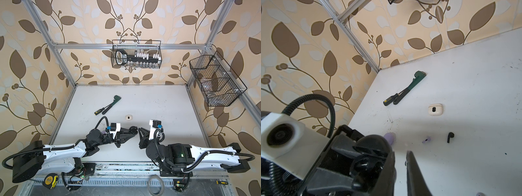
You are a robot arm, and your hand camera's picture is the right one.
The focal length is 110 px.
Out of the spot at pixel (469, 148) and the lavender earbud located at (428, 139), which one is the farther away?
The lavender earbud located at (428, 139).

Measure how much further back the spot at pixel (313, 81) is relative to the black earbud located at (450, 136).
~32.5 centimeters.

How far back from the lens is the spot at pixel (412, 176)?
~6.6 centimeters.

how far is it the lavender earbud located at (428, 139) to the black earbud located at (450, 136)
~7.3 centimeters.

I'd like the distance from the camera to the spot at pixel (469, 13).
~46.8 centimeters.

How far away from the viewer does the spot at pixel (496, 45) sit?
~43.0 centimeters.

How far is the spot at pixel (384, 23) from me, looking through this camera?
~66.6 centimeters.

How much distance separates the camera from the spot at pixel (454, 115)?
~36.5 centimeters.

